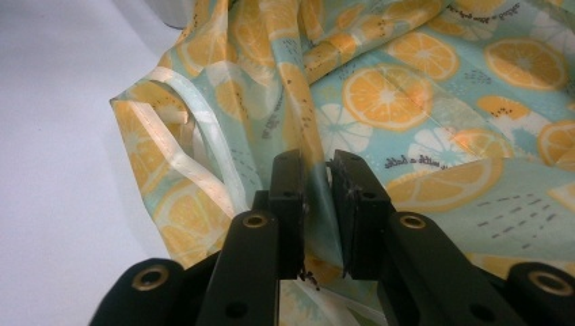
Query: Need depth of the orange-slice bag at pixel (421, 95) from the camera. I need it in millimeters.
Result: 183 mm
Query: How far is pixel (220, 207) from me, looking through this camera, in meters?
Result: 0.094 m
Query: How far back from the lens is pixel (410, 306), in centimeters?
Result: 6.2 cm
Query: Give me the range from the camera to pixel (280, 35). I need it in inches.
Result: 5.4 in
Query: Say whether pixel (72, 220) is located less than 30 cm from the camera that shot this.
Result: yes
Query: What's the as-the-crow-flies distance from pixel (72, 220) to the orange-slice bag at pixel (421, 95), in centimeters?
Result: 20.6 cm
